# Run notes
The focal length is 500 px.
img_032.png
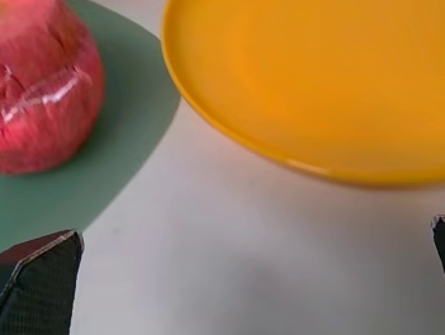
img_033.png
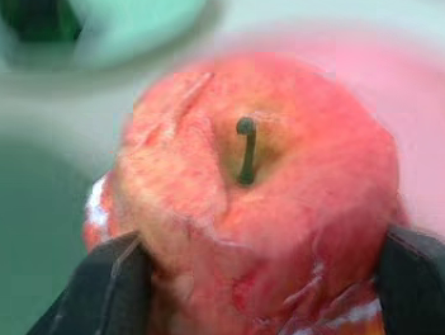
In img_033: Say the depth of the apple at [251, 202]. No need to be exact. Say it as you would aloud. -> Nine centimetres
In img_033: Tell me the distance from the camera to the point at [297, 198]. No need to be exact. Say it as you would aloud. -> Nine centimetres
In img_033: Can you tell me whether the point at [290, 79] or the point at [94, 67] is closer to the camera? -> The point at [290, 79]
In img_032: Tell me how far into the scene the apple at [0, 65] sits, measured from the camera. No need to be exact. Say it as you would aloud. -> Seventeen centimetres
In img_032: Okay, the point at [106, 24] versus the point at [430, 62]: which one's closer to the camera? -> The point at [430, 62]
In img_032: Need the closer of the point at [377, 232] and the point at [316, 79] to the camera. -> The point at [377, 232]
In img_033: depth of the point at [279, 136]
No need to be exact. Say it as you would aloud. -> Ten centimetres
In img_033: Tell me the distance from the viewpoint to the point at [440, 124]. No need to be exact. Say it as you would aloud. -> Twenty-seven centimetres
